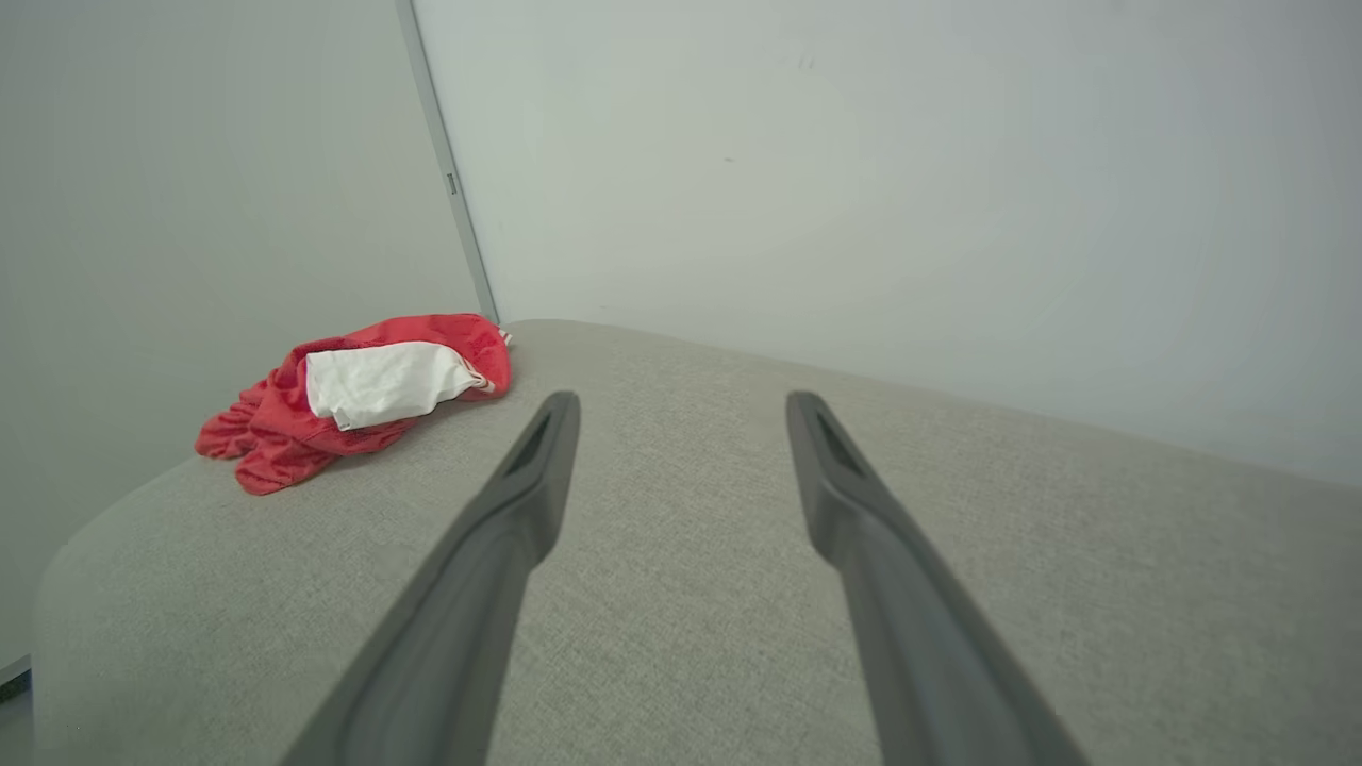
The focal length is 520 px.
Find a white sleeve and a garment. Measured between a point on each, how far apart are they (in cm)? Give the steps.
White sleeve: at (380, 384), depth ≈ 38.0 cm
Garment: at (337, 402), depth ≈ 35.3 cm
Gap across the image ≈ 1.9 cm
Depth gap = 38.0 − 35.3 = 2.7 cm
Distance = √(gap across the image² + depth gap²) = √(1.9² + 2.7²) = 3.3 cm
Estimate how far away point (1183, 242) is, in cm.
40.6
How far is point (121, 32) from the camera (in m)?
0.583
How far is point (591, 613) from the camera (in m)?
0.235
